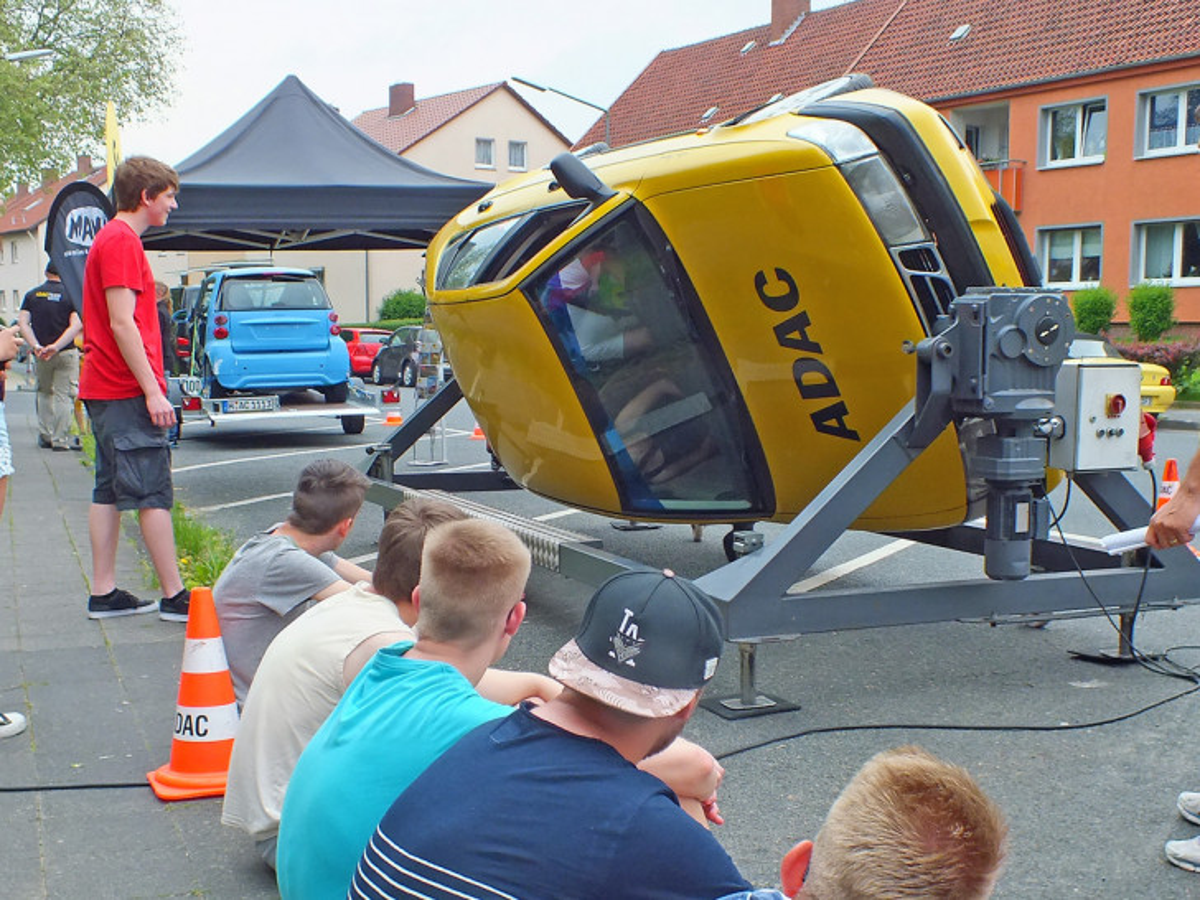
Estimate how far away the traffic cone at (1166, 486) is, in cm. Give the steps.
Edges: (1170, 458), (1160, 508)
True size ≈ 29.7 cm
Size in pixels = √((1170 - 1160)² + (508 - 458)²) = 51 px
Focal length ≈ 1310 px
Distance = focal length × true size / size in pixels = 1310 × 29.7 / 51 = 762.9 cm
